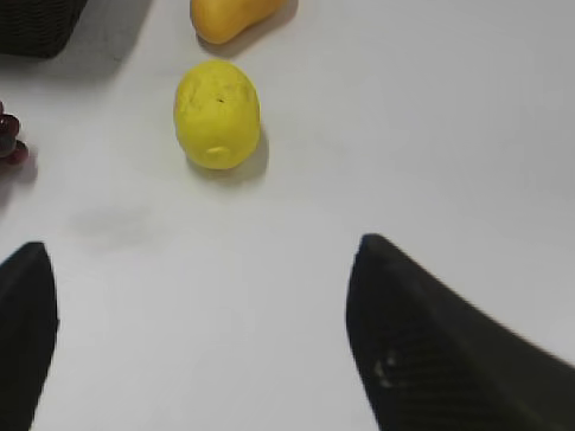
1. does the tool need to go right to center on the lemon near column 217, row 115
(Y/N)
Y
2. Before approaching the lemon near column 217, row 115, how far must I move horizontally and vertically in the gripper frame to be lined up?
1.2 centimetres right / 5.0 centimetres down.
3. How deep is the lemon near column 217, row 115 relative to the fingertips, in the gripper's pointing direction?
Approximately 24.9 centimetres.
